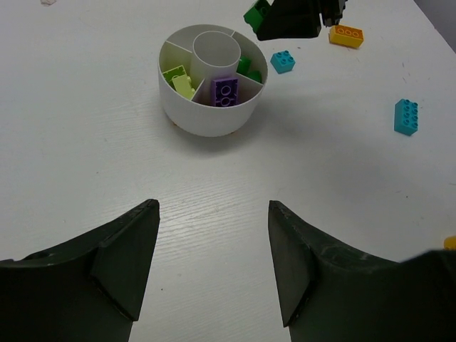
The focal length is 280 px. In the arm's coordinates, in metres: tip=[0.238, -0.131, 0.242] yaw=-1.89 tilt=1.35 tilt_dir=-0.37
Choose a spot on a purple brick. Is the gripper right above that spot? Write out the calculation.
Purple brick: at (224, 88)
Spot straight below the gripper: (183, 266)
Gap right in the picture: about 0.032 m
Gap up in the picture: about 0.206 m
Picture right, in the arm's axes = (cos(yaw), sin(yaw)) = (cos(-1.89), sin(-1.89)) = (-0.314, -0.949)
Picture up, in the arm's axes = (-sin(yaw), cos(yaw)) = (0.949, -0.314)
Move = gap right * picture right + gap up * picture up = 0.032 * (-0.314, -0.949) + 0.206 * (0.949, -0.314) = (0.185, -0.095) m
Target = tip + move = (0.238, -0.131) + (0.185, -0.095) = (0.423, -0.226) m
Distance to move = sqrt(0.185^2 + (-0.095)^2) = 0.208 m
Lined up (within 0.02 m)? 0.208 >= 0.02, so no
